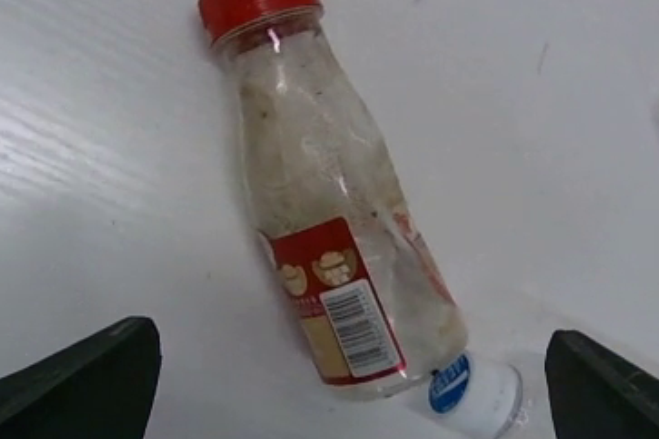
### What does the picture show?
A clear bottle with a red cap and a red label lies on a white surface near a white object with a blue label, with dark gripper fingers at the lower edges.

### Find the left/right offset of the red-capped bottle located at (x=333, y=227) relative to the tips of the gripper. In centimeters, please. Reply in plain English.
I need to move sideways to line up with the red-capped bottle located at (x=333, y=227), and the move is 0.9cm to the left.

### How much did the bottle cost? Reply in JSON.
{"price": null, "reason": "The photo can't show what the bottle cost."}

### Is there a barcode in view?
Yes, there is one.

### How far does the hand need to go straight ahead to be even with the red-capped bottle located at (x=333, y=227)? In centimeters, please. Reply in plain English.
Along the gripper's pointing direction, the red-capped bottle located at (x=333, y=227) lies ahead of the fingertips by 6.9cm.

